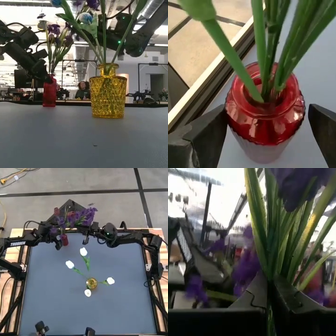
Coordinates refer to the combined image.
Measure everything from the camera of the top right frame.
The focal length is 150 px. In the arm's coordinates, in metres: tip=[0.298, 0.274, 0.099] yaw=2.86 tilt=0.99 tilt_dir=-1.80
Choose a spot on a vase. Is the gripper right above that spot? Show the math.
Vase: pixel (264, 113)
Where the gripper would land: (268, 111)
Offset right in the image ≈ -0.003 m
Offset up in the image ≈ -0.014 m
Image right, in the arm's axes = (cos(yaw), sin(yaw)) = (cos(2.86), sin(2.86)) = (-0.961, 0.278)
Image up, in the arm's axes = (-sin(yaw), cos(yaw)) = (-0.278, -0.961)
Move = offset right * image right + offset up * image up = -0.003 * (-0.961, 0.278) + (-0.014) * (-0.278, -0.961) = (0.007, 0.013) m
Goal = tip + move = (0.298, 0.274) + (0.007, 0.013) = (0.305, 0.287) m
Distance to move = sqrt(0.007^2 + 0.013^2) = 0.015 m
Lined up (within 0.02 m)? 0.015 < 0.02, so yes
